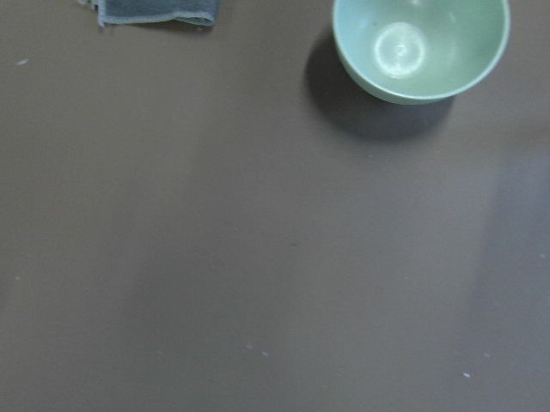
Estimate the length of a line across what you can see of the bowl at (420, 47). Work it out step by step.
Real size ≈ 12.8 cm
Edges: (337, 52), (504, 52)
Size in the image = 504 - 337 = 167 px
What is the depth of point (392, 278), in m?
0.338
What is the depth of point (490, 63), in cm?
30.7
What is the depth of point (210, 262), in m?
0.340
